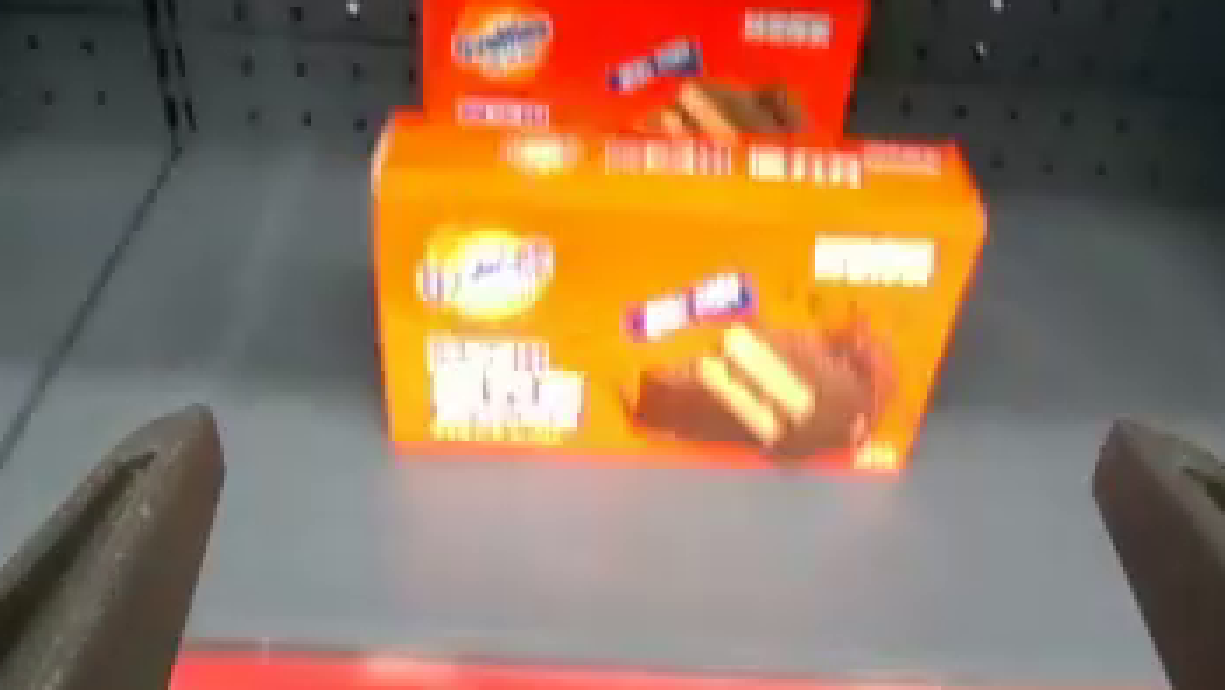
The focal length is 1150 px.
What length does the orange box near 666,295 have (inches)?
Around 7.0 in long.
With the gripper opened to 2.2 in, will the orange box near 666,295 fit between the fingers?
no
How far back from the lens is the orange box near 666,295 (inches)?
Roughly 13.8 in from the viewpoint.
